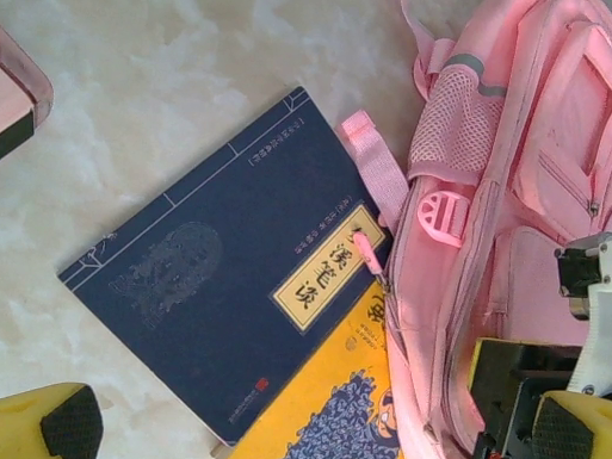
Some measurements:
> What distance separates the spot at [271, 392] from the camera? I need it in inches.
approx. 10.8 in
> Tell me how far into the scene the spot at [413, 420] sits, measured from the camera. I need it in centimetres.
approx. 29.3 cm
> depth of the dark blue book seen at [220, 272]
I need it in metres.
approx. 0.269 m
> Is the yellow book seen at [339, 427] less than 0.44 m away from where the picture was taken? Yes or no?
yes
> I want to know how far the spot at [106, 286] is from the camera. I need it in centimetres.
approx. 23.9 cm
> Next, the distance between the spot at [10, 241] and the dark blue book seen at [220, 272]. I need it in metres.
approx. 0.104 m
